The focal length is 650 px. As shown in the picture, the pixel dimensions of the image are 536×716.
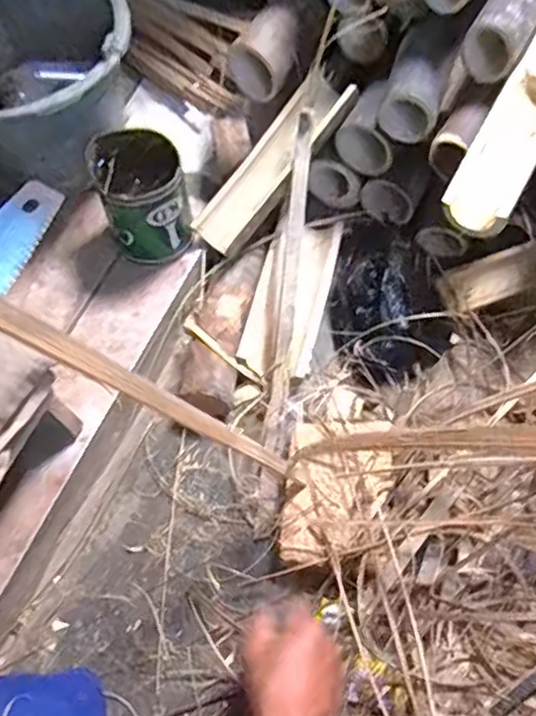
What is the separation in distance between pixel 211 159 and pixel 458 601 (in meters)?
0.613

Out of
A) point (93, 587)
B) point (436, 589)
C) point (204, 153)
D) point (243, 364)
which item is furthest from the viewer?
point (204, 153)

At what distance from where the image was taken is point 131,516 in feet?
2.363

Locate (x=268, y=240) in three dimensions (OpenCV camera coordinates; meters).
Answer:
(0.003, -0.137, 0.822)

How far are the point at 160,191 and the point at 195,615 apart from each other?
0.450m

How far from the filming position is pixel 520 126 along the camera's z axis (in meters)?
0.710

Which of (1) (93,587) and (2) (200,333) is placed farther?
(2) (200,333)

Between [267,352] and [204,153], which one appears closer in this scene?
[267,352]

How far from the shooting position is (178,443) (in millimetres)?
761

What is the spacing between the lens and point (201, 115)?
92.3cm

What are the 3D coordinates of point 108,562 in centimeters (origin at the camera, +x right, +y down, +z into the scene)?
(-17.3, 22.5, 69.8)

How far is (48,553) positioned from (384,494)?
0.365 m

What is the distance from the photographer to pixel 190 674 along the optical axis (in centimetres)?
62.7

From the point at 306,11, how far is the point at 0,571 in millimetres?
719

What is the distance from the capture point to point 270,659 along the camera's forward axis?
0.501 m

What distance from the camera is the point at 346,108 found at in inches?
31.32

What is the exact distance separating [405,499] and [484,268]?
31.3 cm

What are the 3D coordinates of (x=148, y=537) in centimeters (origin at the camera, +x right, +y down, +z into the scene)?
(-13.1, 20.1, 70.7)

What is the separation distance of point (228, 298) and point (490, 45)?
401mm

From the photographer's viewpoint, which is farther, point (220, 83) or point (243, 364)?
point (220, 83)

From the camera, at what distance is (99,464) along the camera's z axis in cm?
73.5

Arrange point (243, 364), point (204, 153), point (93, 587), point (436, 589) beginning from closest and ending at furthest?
point (436, 589) < point (93, 587) < point (243, 364) < point (204, 153)

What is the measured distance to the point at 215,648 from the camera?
62.8 centimetres
